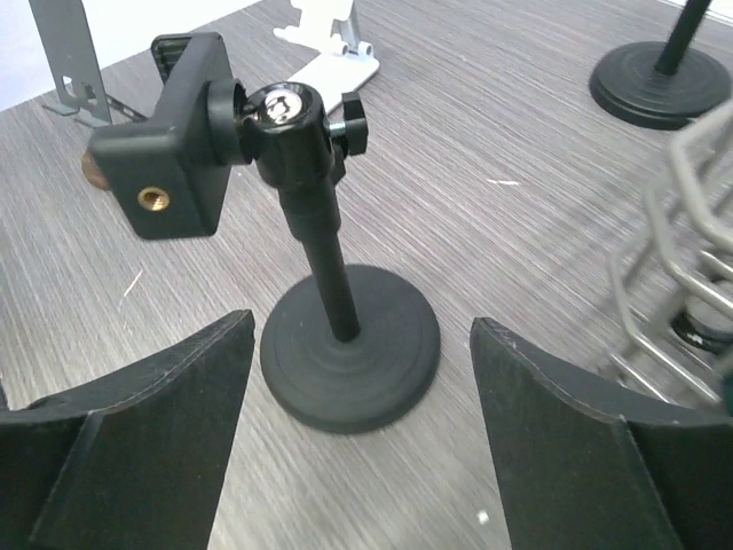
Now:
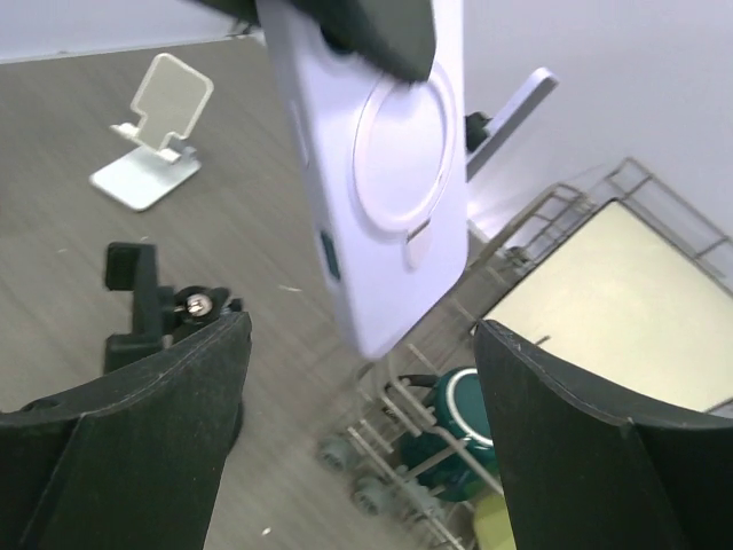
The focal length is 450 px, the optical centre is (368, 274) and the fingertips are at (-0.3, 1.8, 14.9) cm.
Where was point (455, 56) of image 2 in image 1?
out of view
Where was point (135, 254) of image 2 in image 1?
[184, 44]
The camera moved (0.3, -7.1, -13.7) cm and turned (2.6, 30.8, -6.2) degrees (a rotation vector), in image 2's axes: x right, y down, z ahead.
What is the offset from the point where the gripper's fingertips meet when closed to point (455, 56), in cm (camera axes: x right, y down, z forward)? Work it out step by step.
In image 1: out of view, so can't triangulate
Estimated depth: about 14.2 cm
Right of the camera = (x - centre x) * depth / focal length = (455 - 368) * 14.2 / 450 = 2.7 cm
Down from the camera = (y - centre y) * depth / focal length = (56 - 274) * 14.2 / 450 = -6.9 cm
From the fingertips = (right, down, depth) - fingertips = (2.7, -6.9, 14.2) - (-0.3, 1.8, 14.9) = (3.0, -8.7, -0.7) cm
If I closed now, would that point be between the fingertips? no
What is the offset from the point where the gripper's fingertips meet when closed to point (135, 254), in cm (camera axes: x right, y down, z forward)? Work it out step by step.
In image 1: (184, 44)
Lens distortion: small
Corrected for the turn = (184, 44) rotated by (-2.6, -30.8, 6.2) degrees = (-166, -80)
Parallax in y = -80 - 254 = -334 px
Pixels from centre = -80 - 274 = -354 px
Depth = (focal length * move down - pixels from centre * move ahead) / parallax = (450 * (-7.1) - (-354) * (-13.7)) / (-334) = (-3195 - 4849.8) / (-334) = -8044.8 / (-334) = 24.1 cm
Right of the camera = (x - centre x) * depth / focal length = (135 - 368) * 24.1 / 450 = -12.5 cm
Down from the camera = (y - centre y) * depth / focal length = (254 - 274) * 24.1 / 450 = -1.1 cm
From the fingertips = (right, down, depth) - fingertips = (-12.5, -1.1, 24.1) - (-0.3, 1.8, 14.9) = (-12.2, -2.9, 9.2) cm
If I closed now, would that point be between the fingertips? no
